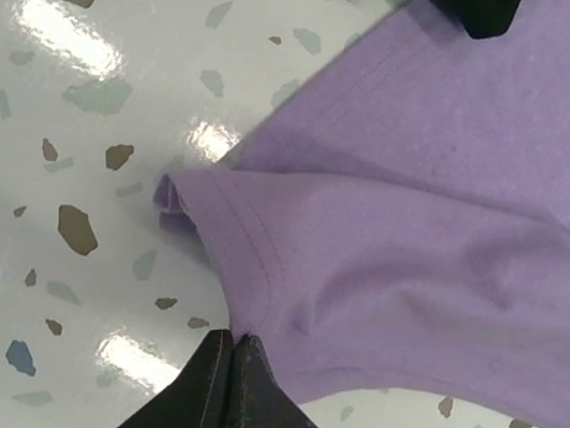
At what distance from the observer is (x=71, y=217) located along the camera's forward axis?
8.65 inches

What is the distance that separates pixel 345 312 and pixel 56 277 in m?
0.12

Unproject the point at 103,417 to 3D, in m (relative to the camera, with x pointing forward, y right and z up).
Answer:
(0.232, -0.076, -0.085)

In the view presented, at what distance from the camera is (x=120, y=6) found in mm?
217

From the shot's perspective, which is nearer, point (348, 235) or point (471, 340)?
point (348, 235)

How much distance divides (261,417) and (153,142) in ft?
0.52

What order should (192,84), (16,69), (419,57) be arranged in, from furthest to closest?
(419,57), (192,84), (16,69)

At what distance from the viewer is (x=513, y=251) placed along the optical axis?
268 mm

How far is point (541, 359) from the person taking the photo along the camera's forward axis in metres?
0.28

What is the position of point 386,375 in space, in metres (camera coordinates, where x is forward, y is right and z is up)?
(0.266, 0.048, -0.076)

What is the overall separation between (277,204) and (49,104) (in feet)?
0.31

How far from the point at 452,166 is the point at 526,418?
0.14 m

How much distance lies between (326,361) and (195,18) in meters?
0.15

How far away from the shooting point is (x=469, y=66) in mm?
262

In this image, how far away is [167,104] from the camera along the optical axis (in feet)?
0.74

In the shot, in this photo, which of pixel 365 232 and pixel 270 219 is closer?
pixel 270 219

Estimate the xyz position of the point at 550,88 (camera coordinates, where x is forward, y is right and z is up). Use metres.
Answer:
(0.277, 0.125, 0.059)

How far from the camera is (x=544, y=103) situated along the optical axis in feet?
0.91

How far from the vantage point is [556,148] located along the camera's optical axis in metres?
0.28

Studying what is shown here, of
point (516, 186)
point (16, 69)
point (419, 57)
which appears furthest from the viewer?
point (516, 186)

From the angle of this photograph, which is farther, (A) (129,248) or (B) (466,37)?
(B) (466,37)

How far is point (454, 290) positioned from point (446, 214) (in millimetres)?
34

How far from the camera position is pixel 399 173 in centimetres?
25.9
